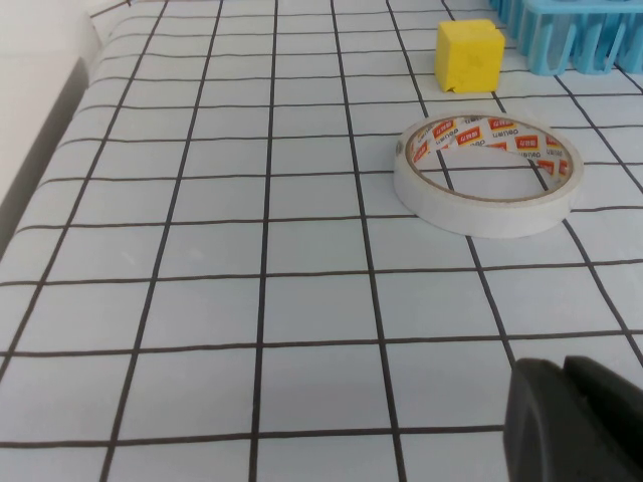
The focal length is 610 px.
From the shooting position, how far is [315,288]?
0.901 feet

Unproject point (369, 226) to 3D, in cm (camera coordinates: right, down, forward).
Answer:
(2.3, -1.1, 30.9)

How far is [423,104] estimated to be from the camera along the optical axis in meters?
0.413

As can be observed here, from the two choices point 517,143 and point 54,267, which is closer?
point 54,267

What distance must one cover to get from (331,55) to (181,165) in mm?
182

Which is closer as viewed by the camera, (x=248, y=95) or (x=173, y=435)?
(x=173, y=435)

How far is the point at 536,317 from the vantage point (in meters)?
0.260

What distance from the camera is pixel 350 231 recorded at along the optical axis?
306 mm

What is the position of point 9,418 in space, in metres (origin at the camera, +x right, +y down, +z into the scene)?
(-0.114, 0.062, 0.224)

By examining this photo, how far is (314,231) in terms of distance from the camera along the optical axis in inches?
12.08

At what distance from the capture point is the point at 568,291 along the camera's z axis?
27.2cm

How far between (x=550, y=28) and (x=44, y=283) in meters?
0.356

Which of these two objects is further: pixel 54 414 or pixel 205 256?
pixel 205 256

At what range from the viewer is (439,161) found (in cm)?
35.7

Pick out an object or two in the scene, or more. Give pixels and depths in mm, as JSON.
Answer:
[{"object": "tape roll", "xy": [486, 173], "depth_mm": 346}, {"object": "yellow cube", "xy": [469, 55], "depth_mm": 406}]

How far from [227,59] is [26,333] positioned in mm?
289

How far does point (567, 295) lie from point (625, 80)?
0.244 meters

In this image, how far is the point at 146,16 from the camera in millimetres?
550
